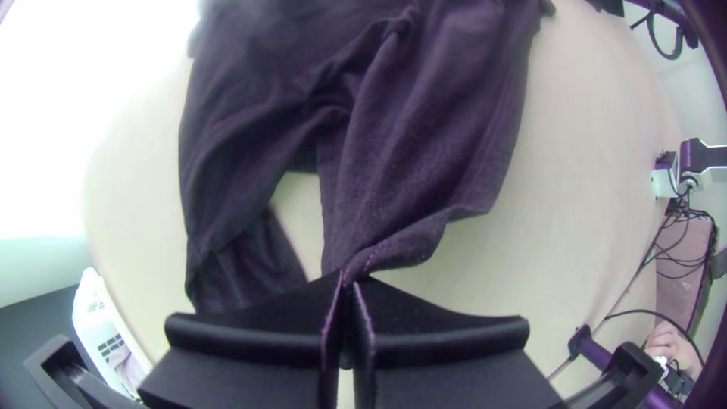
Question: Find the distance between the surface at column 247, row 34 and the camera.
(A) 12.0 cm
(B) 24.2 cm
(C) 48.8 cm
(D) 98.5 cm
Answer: B

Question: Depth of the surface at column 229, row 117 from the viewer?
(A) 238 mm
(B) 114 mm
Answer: A

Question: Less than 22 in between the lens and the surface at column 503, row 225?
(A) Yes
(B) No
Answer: A

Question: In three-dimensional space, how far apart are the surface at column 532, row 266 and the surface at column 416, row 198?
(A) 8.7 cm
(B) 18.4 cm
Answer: B

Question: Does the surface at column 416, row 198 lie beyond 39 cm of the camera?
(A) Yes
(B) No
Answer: B

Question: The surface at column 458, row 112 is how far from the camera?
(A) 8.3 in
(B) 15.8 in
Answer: A

